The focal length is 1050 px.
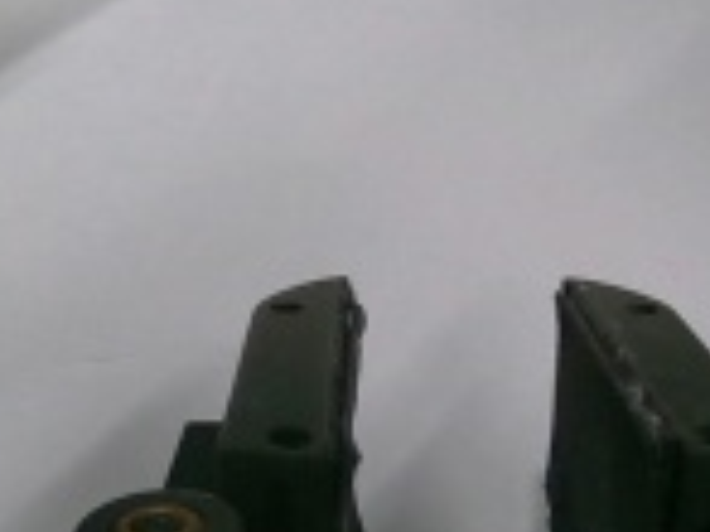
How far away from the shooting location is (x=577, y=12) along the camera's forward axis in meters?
0.176

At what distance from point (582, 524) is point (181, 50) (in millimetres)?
95

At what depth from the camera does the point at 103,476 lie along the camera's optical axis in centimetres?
12.2

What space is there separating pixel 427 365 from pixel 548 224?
1.20 inches

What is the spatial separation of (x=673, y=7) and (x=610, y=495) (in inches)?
4.67

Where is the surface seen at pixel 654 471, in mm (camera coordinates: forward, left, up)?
(76, -22, -15)

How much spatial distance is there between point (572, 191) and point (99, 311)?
0.232 ft

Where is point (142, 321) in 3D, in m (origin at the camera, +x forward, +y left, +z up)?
(0.133, 0.027, -0.007)

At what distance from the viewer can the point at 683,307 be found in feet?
0.490

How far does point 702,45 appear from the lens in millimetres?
178

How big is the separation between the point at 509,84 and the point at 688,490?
0.101 meters

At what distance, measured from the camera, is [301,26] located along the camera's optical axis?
163 millimetres

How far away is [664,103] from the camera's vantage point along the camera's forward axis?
6.66 inches

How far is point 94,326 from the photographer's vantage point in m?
0.131

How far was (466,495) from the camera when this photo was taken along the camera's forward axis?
12.8 cm

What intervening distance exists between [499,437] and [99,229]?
5.9 centimetres

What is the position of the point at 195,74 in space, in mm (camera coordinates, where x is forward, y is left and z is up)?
(155, 23, 27)

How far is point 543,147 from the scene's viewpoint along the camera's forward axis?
160 mm
